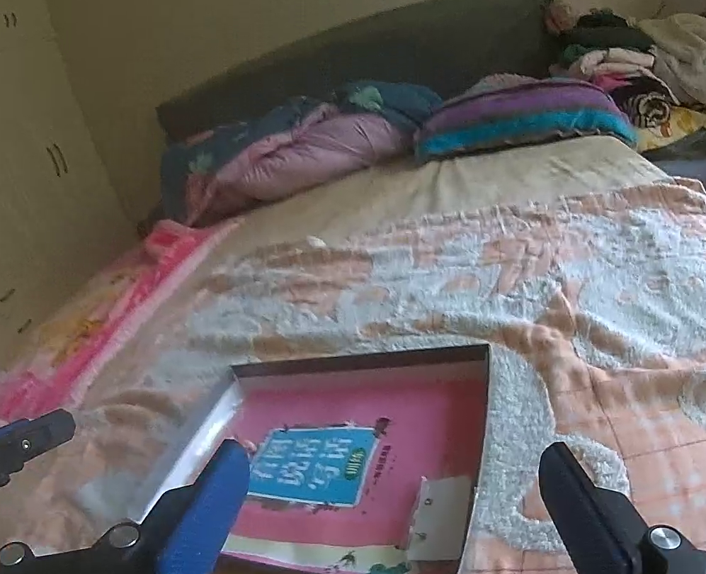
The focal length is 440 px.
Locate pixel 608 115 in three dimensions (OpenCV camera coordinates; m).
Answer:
(0.696, -0.504, 1.001)

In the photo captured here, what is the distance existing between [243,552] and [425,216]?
637 mm

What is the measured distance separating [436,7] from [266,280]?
175.7 centimetres

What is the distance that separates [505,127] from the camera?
1.09 meters

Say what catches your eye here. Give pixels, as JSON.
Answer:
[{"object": "small clear clip", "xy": [440, 518]}]

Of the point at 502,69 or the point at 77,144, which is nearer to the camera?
the point at 502,69

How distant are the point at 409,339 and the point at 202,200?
1144mm

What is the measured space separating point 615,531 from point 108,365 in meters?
0.86

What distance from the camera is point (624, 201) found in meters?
0.60

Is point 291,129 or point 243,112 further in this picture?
point 243,112

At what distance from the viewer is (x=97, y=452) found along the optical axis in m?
0.49

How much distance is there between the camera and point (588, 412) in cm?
29.9

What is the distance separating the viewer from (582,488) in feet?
0.27

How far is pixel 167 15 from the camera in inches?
81.74

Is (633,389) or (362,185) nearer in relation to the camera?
(633,389)

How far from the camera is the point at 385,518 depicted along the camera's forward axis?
11.20 inches

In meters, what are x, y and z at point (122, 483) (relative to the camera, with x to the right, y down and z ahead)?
(-0.274, 0.217, 0.416)

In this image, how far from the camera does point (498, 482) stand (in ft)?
0.92
